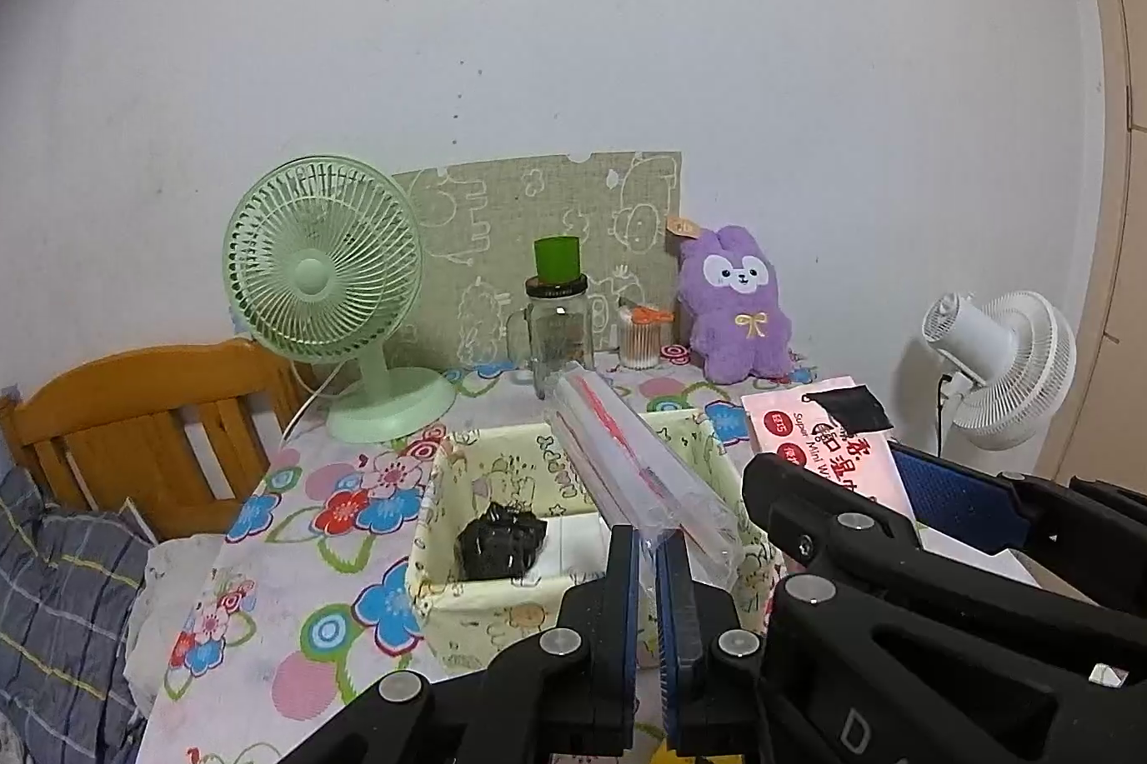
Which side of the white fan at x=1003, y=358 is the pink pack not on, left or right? right
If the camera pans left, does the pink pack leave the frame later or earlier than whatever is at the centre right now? earlier
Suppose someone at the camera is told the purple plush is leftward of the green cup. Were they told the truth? no
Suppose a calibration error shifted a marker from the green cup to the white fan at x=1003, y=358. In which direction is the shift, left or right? right
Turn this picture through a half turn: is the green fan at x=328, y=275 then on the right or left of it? right
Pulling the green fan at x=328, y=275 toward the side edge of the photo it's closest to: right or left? left
